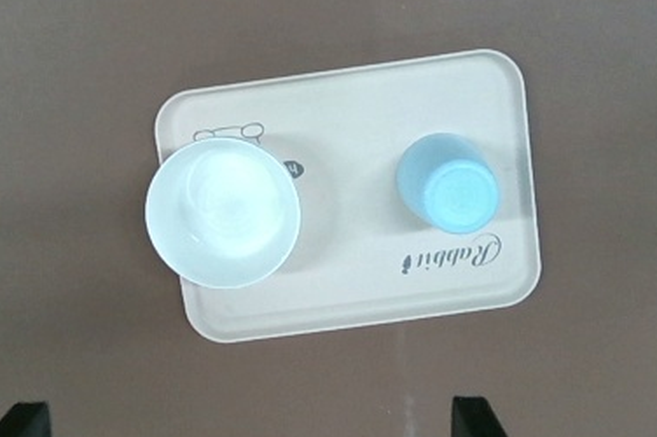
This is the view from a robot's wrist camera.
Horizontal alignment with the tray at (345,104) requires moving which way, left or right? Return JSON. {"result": "right"}
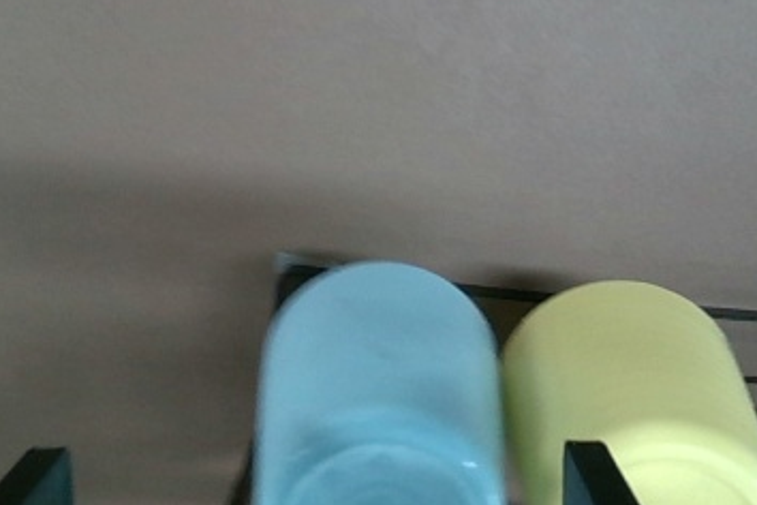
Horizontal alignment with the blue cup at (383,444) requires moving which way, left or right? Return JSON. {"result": "right"}
